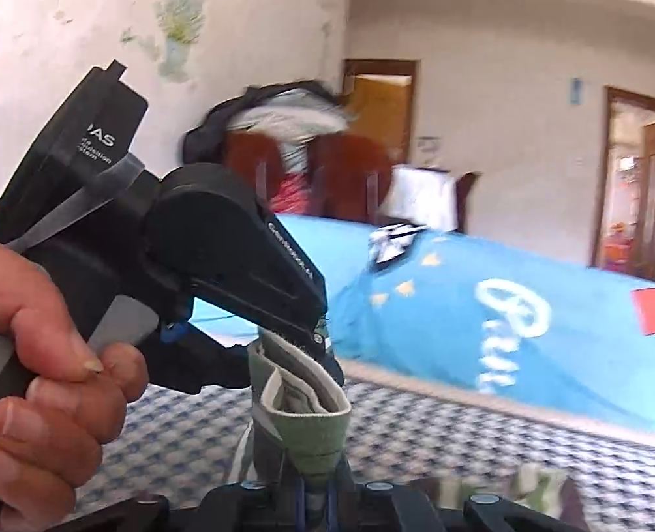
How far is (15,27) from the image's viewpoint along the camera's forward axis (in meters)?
1.102

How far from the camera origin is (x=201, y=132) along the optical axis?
72.75 inches

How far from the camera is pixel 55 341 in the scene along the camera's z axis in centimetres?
12.3

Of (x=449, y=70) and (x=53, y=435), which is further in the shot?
(x=449, y=70)

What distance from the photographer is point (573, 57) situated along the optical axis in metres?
3.749

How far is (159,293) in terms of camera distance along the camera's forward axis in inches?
6.91

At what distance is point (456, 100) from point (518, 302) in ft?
13.436

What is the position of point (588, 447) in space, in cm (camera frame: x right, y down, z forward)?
(25.8, 16.6, 40.1)

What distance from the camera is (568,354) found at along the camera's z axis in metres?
0.483

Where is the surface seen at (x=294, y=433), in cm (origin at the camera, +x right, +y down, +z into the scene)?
(-0.8, 3.9, 10.8)

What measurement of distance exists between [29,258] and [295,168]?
184.1 cm

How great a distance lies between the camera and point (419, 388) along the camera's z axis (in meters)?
0.507

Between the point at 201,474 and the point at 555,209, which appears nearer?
the point at 201,474

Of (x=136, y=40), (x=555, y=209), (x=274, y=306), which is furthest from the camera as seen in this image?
(x=555, y=209)

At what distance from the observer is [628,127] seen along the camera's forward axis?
384.7cm

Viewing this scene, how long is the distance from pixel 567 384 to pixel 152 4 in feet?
6.151

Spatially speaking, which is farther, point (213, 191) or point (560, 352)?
point (560, 352)

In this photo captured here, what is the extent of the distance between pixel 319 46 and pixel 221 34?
1151mm

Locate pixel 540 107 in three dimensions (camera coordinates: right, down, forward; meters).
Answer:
(1.886, -1.484, 3.916)

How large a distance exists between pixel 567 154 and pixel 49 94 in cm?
395.6

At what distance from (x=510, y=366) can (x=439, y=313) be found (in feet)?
0.330

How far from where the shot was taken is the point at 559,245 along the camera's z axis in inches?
154.57

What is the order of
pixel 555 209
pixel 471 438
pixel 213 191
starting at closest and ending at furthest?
pixel 213 191, pixel 471 438, pixel 555 209
